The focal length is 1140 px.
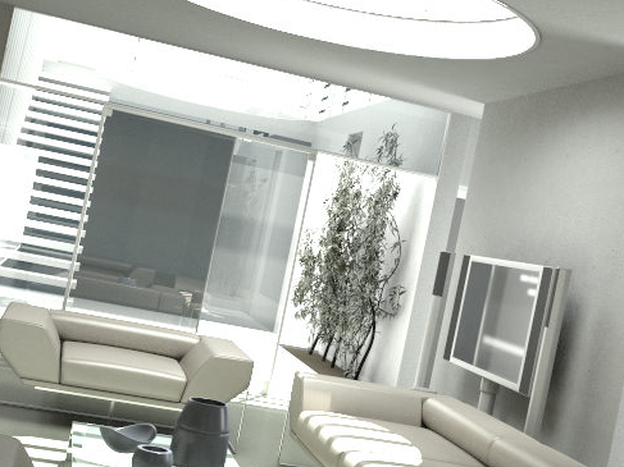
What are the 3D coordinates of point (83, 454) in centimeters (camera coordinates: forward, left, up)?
(513, 101, -99)

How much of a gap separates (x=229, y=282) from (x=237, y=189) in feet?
2.52

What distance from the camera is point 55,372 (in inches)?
259

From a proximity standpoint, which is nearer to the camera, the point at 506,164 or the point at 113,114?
the point at 506,164

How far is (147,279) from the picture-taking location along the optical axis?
369 inches

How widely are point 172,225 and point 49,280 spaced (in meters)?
1.07

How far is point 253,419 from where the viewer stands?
8217mm

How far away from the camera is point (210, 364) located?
676 centimetres

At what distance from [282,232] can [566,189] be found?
3050 millimetres

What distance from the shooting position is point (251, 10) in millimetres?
7601

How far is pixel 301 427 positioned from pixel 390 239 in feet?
16.3

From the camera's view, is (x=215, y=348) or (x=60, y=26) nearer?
(x=215, y=348)

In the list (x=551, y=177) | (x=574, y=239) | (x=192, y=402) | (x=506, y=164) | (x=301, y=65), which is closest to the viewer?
(x=192, y=402)

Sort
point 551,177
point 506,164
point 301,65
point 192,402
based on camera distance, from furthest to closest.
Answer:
point 301,65
point 506,164
point 551,177
point 192,402

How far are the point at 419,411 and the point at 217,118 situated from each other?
12.5 feet

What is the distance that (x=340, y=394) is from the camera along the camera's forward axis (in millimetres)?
6484

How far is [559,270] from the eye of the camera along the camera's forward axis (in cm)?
624

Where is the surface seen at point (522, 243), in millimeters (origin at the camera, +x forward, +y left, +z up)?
(7729, -1443, -70)

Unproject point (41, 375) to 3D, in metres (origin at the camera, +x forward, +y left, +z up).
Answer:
(6.57, 1.53, -0.81)

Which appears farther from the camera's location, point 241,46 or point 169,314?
point 169,314

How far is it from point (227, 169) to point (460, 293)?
8.03 ft

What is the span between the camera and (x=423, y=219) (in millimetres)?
10059

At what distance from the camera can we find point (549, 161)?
7.56 metres
